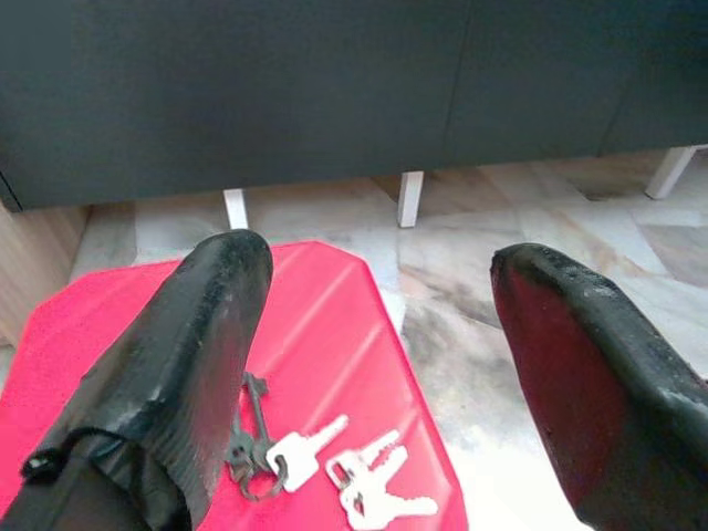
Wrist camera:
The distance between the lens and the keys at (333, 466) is 24 centimeters.
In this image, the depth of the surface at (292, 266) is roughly 36 centimeters.
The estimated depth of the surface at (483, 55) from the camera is 73 centimeters.
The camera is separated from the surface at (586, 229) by 109 centimeters.
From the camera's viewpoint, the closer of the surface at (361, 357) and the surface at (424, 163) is the surface at (361, 357).
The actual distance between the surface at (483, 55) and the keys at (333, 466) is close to 71 centimeters.
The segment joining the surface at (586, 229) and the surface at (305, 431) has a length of 105 centimeters.
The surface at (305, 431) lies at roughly 26 centimeters from the camera.
